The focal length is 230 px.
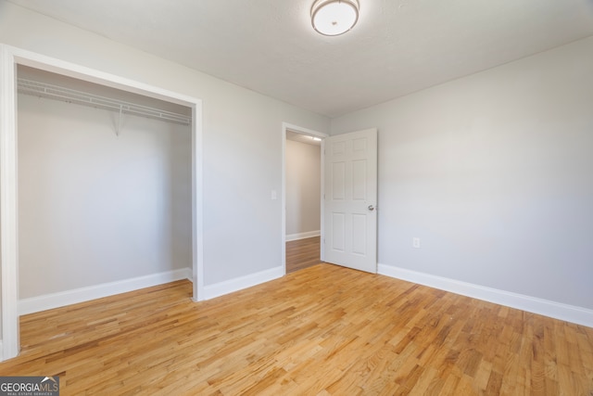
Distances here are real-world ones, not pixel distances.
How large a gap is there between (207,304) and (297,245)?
2.91 meters

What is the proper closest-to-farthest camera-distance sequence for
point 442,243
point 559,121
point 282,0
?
1. point 282,0
2. point 559,121
3. point 442,243

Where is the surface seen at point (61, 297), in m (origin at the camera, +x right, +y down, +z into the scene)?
(-2.43, 1.03, 2.33)

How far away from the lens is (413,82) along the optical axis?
268 centimetres

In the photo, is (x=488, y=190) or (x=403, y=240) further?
(x=403, y=240)

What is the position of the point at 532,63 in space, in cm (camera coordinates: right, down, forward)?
(230, -131, 220)

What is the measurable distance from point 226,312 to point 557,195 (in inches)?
131

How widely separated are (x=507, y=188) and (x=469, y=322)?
1401 mm

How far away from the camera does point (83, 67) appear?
182 cm

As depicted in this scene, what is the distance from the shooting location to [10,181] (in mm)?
1562

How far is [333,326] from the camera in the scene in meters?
1.98

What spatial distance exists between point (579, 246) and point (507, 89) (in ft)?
5.32

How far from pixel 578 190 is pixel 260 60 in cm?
317

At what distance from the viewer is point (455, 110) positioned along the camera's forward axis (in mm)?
2652

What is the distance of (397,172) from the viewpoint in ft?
10.3

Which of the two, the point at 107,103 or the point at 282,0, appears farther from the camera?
the point at 107,103

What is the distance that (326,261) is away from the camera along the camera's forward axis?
3857mm

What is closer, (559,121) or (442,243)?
(559,121)

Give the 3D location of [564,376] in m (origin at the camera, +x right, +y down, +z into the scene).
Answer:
(1.70, 1.13, 1.43)

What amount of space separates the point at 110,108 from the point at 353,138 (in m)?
3.17

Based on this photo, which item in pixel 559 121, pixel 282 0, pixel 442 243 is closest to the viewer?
pixel 282 0

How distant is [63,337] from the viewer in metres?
1.82

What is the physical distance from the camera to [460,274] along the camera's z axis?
262cm
